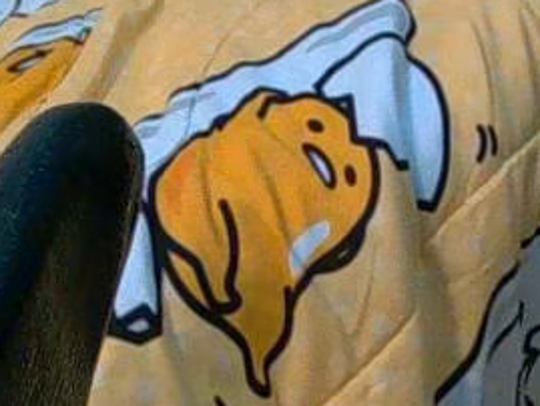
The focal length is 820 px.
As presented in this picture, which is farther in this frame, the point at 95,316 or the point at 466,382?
the point at 466,382

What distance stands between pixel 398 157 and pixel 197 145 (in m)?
0.113

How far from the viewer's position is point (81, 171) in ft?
0.291

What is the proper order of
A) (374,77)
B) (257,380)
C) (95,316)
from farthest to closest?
1. (374,77)
2. (257,380)
3. (95,316)

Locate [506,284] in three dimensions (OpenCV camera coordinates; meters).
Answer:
(0.138, 0.046, 0.482)

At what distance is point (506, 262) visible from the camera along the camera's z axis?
1.574ft

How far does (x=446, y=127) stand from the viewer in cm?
47.9

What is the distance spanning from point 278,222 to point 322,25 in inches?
6.36

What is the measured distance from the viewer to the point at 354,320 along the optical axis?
1.405 feet

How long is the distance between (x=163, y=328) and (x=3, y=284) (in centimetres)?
33.8

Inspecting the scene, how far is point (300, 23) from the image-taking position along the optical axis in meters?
0.540

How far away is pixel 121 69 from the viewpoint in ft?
1.807

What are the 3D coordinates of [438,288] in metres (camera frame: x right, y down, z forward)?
(0.092, 0.046, 0.453)

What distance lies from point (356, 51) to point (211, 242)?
161 millimetres

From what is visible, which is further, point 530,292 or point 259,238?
point 530,292

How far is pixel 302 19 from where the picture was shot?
0.544m

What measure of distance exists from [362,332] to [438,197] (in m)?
0.092

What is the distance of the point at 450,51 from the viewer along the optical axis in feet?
1.652

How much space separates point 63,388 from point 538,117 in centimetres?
47.2

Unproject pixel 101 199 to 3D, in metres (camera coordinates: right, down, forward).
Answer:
(-0.019, 0.000, 0.093)

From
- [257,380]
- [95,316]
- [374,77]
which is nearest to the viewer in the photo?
[95,316]

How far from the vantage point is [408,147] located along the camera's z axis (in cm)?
46.6

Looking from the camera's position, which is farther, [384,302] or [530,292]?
[530,292]
